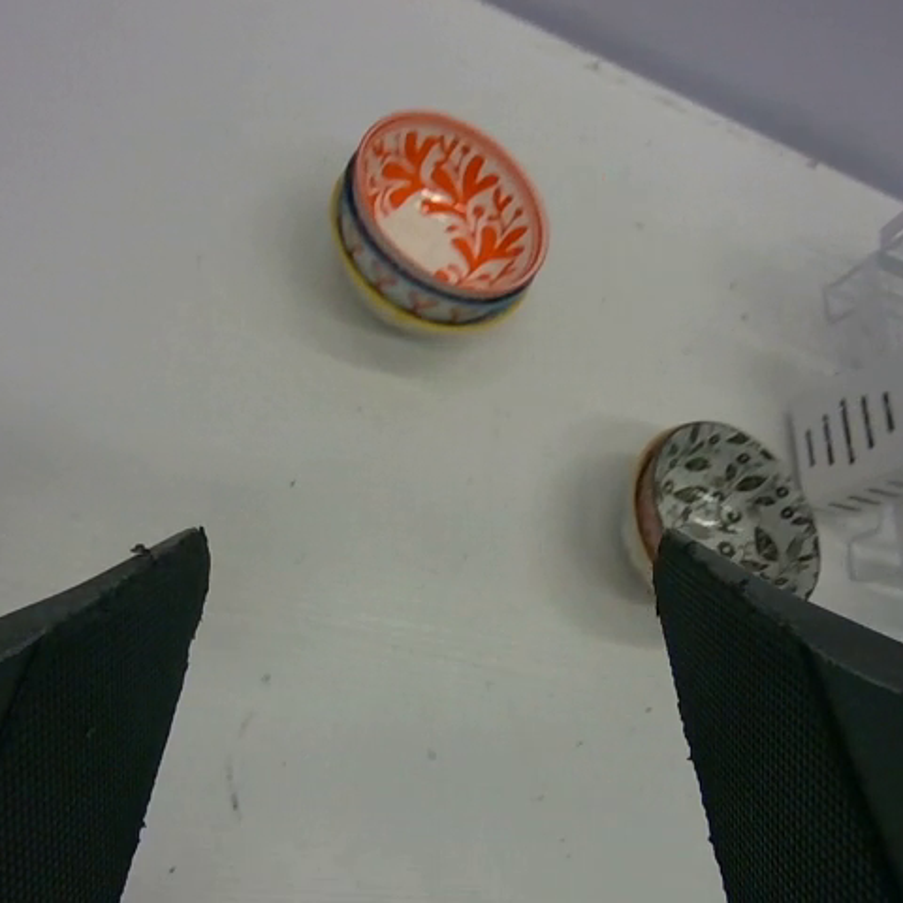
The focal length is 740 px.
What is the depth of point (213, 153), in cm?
44.0
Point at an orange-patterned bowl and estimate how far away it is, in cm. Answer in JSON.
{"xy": [448, 205], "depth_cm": 43.8}
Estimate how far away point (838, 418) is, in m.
0.50
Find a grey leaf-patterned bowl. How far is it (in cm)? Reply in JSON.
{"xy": [712, 484], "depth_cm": 46.0}
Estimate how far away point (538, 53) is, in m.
0.58
